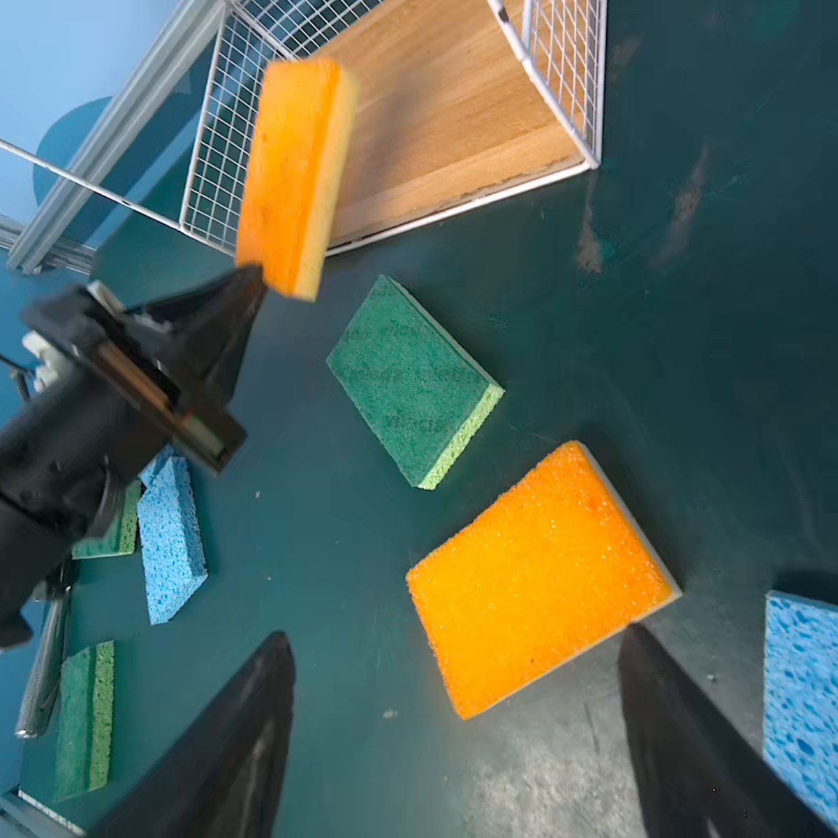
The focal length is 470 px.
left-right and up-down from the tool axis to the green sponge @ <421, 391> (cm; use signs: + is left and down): (1.4, 3.1)
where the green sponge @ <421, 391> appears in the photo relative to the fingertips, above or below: above
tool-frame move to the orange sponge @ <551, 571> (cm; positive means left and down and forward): (-4.7, 7.0, 9.1)
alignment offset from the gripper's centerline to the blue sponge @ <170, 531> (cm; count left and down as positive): (25.4, 21.0)
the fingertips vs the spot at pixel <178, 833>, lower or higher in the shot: higher
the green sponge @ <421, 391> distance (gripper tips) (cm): 18.3
